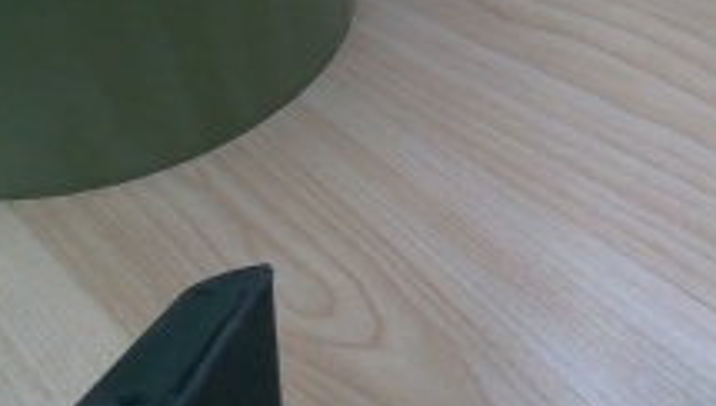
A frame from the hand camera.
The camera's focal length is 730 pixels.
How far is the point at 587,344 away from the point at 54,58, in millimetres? 129
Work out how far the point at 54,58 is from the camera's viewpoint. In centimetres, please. 16.7
